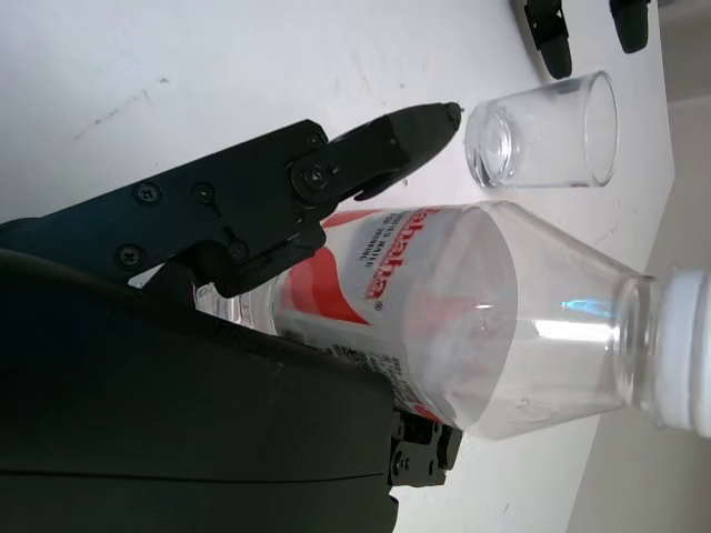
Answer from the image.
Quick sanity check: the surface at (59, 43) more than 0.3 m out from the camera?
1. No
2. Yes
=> 1.
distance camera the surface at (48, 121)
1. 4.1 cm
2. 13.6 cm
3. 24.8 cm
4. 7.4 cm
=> 2.
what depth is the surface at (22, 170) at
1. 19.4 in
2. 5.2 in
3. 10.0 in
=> 2.
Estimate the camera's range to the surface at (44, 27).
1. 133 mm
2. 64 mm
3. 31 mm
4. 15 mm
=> 1.
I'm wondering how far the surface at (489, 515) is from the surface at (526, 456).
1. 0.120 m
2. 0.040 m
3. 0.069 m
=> 3.
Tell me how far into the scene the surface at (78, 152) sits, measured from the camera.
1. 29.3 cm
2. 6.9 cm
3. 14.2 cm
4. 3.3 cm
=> 3.
